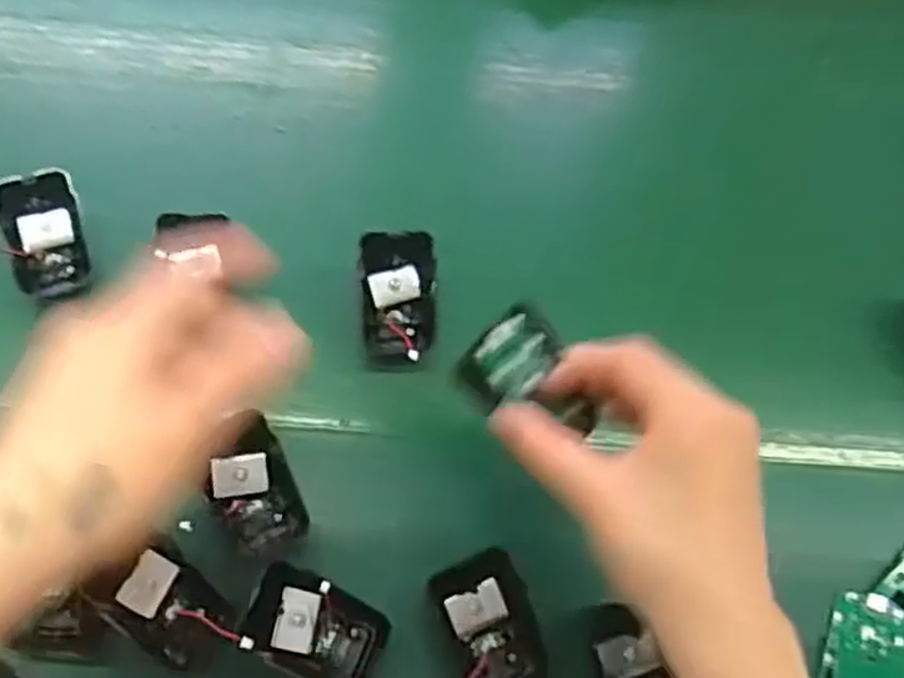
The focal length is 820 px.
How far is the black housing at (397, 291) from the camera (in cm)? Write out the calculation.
Endpoints: (396, 231), (400, 367)
True size ≈ 7.7 cm
Size in the image = √((400 − 396)² + (367 − 231)²) = 136 px
Distance from the camera = focal length × true size / size in the image = 820 × 7.7 / 136 = 46.4 cm
